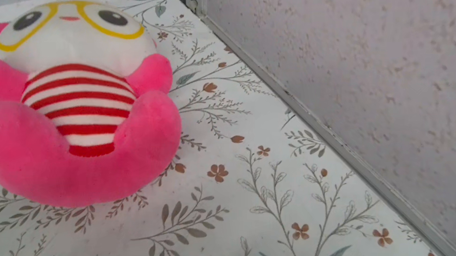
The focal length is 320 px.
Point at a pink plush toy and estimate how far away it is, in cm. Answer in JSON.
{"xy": [76, 129], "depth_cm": 19.6}
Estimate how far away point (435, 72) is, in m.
0.256
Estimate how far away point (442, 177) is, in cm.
28.0
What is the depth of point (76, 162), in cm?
18.8
